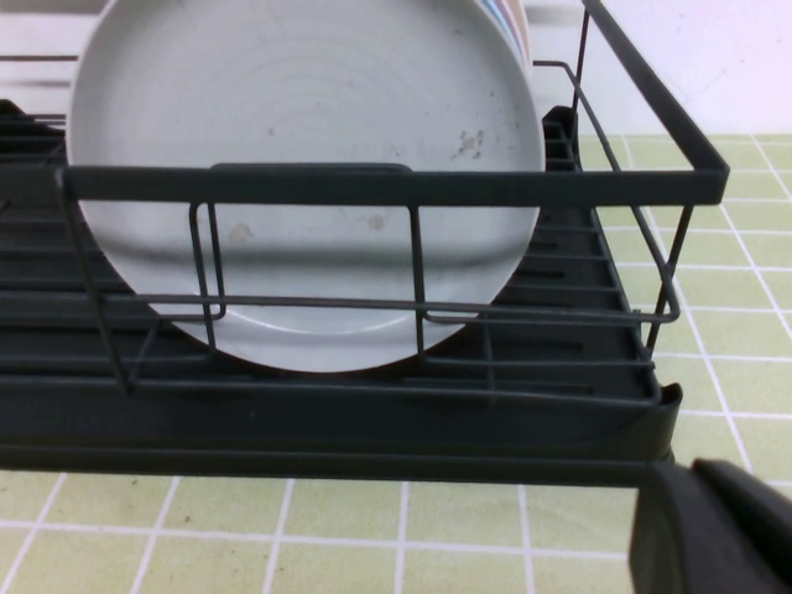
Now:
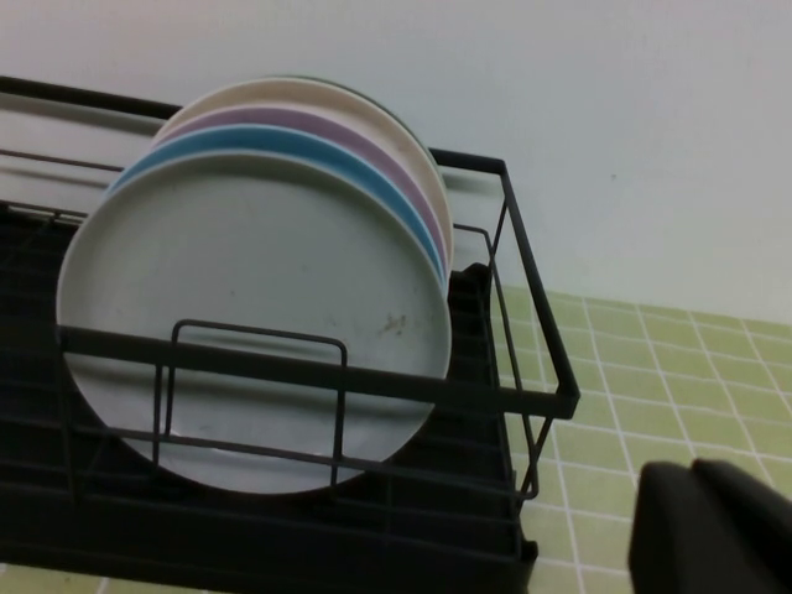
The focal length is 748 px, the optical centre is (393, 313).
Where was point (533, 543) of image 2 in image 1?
[675, 385]
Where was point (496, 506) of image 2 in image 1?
[621, 351]
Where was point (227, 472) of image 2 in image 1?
[298, 351]
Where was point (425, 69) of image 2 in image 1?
out of view
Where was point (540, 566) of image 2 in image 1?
[682, 418]
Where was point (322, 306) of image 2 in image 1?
[379, 131]
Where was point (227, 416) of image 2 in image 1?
[288, 288]
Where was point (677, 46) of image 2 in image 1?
out of view
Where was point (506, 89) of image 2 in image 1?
out of view
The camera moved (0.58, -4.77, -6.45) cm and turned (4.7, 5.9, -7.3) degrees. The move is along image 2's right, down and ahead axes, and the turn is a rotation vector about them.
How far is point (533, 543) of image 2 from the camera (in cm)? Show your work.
In image 1: (675, 385)
Lens distortion: small
Without the rotation = (675, 385) rotated by (-4.7, -5.9, 7.3) degrees = (578, 474)
Shift in y = 474 - 543 = -69 px
Pixels from centre = 474 - 313 = 161 px
Depth = (focal length × move down - pixels from centre × move ahead) / shift = (748 × (-4.77) - 161 × (-6.45)) / (-69) = (-3567.96 - (-1038.45)) / (-69) = -2529.51 / (-69) = 36.7 cm
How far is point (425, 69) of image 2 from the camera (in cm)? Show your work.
In image 1: out of view, so can't triangulate
Depth by eye ≈ 54.7 cm
